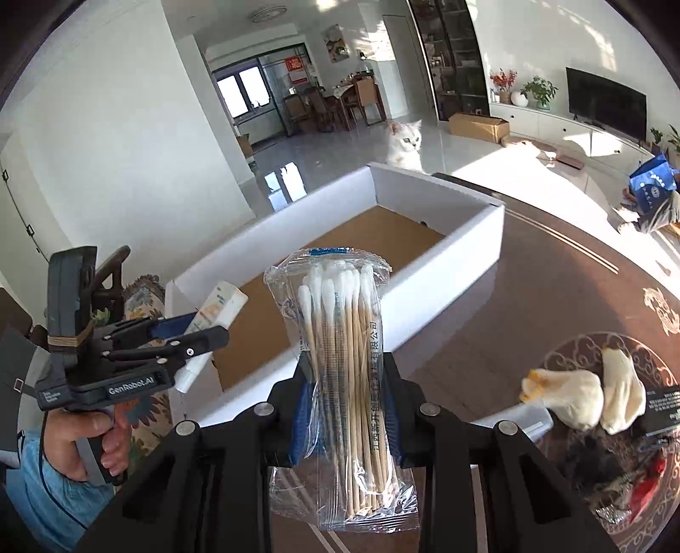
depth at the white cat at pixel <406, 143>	63 centimetres.
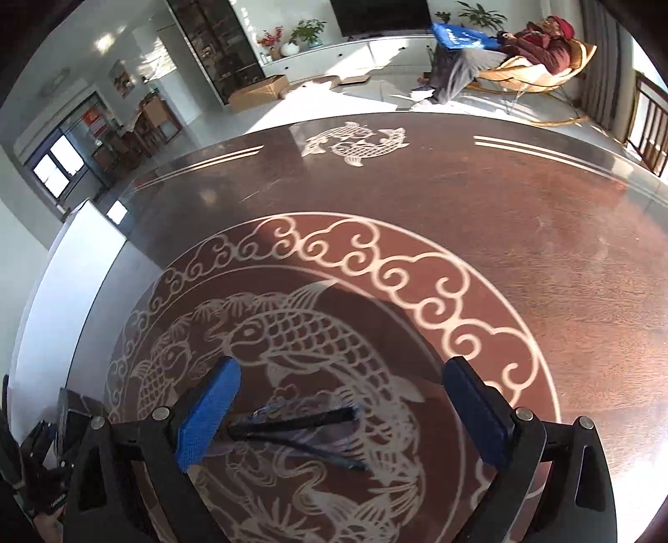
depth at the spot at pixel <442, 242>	16 centimetres.
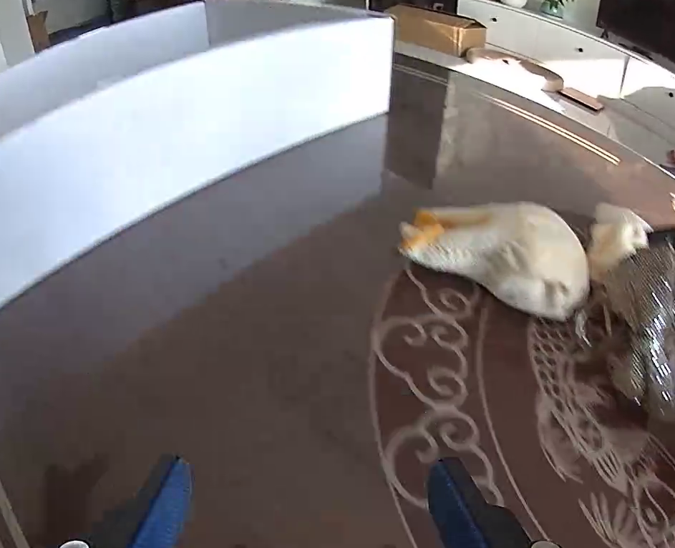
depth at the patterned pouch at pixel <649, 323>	17 centimetres.
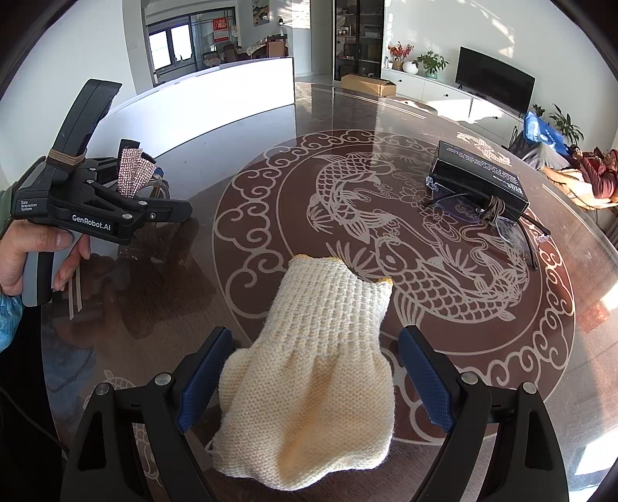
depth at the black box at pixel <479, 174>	14 centimetres.
